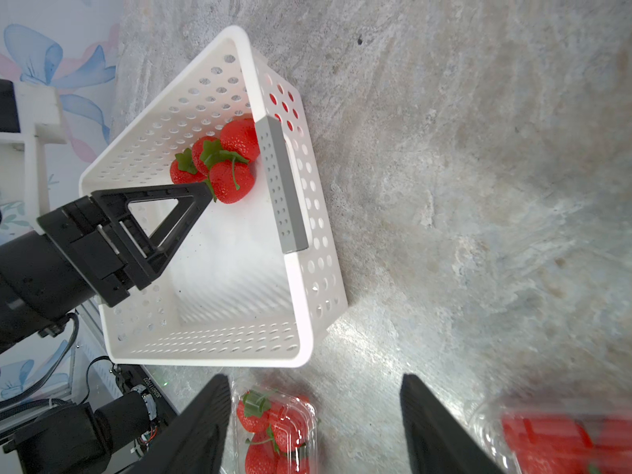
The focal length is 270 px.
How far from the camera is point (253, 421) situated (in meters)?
0.26

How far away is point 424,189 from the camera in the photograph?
198mm

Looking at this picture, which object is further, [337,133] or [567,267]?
[337,133]

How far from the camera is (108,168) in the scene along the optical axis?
11.99 inches

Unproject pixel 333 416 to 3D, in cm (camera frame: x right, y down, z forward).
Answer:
(1.7, 15.9, 25.2)

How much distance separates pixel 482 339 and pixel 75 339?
29.28 inches

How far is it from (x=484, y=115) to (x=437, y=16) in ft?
0.25

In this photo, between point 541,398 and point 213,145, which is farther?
point 213,145

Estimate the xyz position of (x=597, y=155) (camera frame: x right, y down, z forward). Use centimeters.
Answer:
(16.1, -4.3, 14.9)

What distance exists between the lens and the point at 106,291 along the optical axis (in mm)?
173

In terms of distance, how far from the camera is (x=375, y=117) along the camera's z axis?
8.42 inches

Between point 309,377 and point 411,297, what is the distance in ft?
0.43

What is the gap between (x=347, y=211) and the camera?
9.10 inches

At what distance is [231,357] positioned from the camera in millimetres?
197

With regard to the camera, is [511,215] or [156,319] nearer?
[511,215]

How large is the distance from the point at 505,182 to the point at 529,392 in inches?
5.11

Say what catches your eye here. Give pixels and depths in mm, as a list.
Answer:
- white perforated plastic basket (203, 361): 211 mm

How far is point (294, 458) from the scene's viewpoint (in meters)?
0.23
